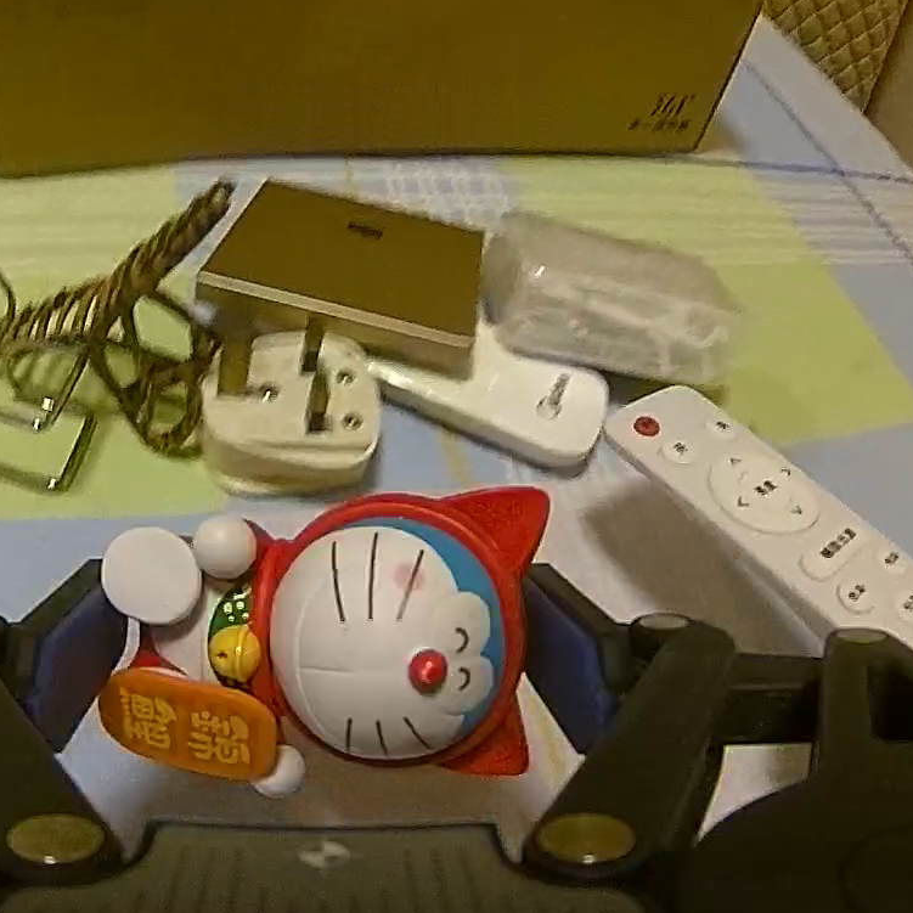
Assuming they are the same real size, which would fill more of this camera's frame, the white three-pin plug or the red-and-white cat figurine? -> The red-and-white cat figurine.
For a person standing where the camera is and facing the same way, which hand, right or left, is farther from the white three-pin plug? -> Right.
Suppose the white three-pin plug gets bumped rightward in the photo. Does that move it toward the centre? -> Yes.
